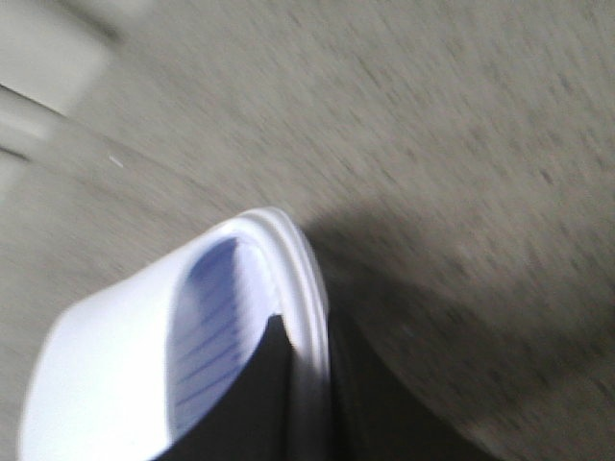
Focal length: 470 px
**Distance of point (464, 60) from the lens?**
0.204 meters

**If I drew a straight line from point (36, 341) to point (412, 32), how long would it be?**
0.365 meters

**Which one is farther, camera-wise: point (124, 35) or point (210, 39)?**
Point (124, 35)

